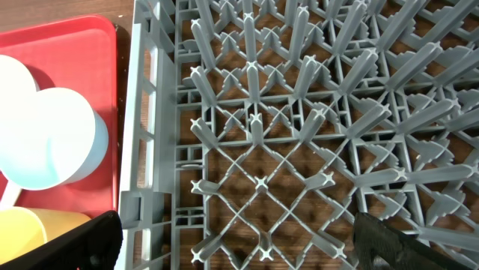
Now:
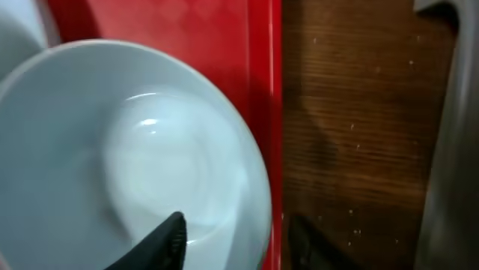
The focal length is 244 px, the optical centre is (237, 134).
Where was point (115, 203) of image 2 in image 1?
[49, 159]
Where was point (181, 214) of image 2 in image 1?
on the gripper
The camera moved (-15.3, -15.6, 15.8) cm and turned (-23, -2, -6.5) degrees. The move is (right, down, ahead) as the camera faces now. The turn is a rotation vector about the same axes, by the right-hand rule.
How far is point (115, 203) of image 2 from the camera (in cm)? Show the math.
Match in image 1: (49, 159)
Lens distortion: small
With the camera's turn undone = (49, 159) rotated by (23, 2, 6.5) degrees = (56, 37)
Shift in y = 37 - 203 = -166 px
Pixels from centre = 37 - 134 = -97 px
Depth = (focal length × move down - pixels from centre × move ahead) / shift = (244 × (-15.6) - (-97) × 15.8) / (-166) = (-3806.4 - (-1532.6)) / (-166) = -2273.8 / (-166) = 13.7 cm
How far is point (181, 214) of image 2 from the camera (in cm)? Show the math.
Match in image 1: it moves with the camera, so can't triangulate
Depth by eye ≈ 8.9 cm
